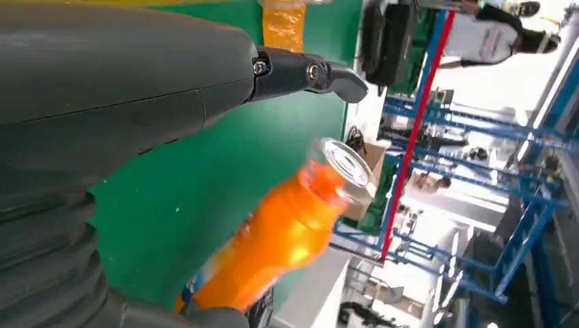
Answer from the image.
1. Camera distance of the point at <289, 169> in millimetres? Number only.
696
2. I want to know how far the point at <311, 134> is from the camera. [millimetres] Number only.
751
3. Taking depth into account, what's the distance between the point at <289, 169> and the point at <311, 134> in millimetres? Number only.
119
